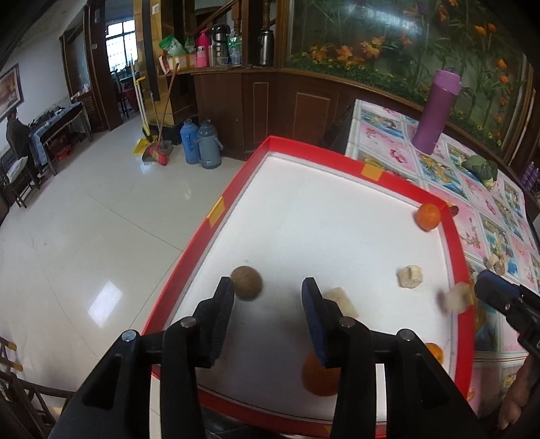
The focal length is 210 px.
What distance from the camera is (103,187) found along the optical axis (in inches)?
56.87

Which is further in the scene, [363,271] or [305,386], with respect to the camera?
[363,271]

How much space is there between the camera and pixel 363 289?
15.6 cm

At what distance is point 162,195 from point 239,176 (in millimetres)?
1403

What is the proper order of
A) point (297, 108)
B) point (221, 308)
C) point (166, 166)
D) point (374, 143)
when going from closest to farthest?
point (221, 308) → point (374, 143) → point (297, 108) → point (166, 166)

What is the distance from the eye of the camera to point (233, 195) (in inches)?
7.46

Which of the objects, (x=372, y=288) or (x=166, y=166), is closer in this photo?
(x=372, y=288)

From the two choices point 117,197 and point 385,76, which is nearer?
point 385,76

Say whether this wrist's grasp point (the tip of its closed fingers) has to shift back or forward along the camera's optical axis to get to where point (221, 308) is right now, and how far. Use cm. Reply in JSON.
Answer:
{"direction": "back", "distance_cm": 3.8}

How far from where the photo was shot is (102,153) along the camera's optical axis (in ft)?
6.18

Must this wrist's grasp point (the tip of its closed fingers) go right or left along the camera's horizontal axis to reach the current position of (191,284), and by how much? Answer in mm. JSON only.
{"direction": "left", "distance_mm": 59}

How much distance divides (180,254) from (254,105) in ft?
3.58

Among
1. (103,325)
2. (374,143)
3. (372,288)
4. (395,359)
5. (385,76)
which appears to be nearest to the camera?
(395,359)

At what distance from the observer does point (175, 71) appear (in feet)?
3.83

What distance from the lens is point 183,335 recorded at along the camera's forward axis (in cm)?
6.9

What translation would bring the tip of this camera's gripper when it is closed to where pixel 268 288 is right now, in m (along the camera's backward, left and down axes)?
(-0.022, -0.001, 0.011)

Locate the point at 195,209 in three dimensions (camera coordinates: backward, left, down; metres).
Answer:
(-1.284, 0.462, -0.120)

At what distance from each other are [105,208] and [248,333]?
5.700 feet

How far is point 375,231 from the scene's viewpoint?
0.20 metres

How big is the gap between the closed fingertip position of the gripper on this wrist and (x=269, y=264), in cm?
3.5

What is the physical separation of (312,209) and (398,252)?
10.3 cm

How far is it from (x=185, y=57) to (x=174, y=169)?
0.98 metres

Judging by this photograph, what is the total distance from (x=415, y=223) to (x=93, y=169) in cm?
267.0

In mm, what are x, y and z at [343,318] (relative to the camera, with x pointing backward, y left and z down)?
(-79, -33, 39)

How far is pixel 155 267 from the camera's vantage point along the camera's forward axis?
1009 mm

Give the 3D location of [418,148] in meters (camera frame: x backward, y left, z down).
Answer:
(-0.377, -0.363, -0.194)

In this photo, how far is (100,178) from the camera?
5.059 feet
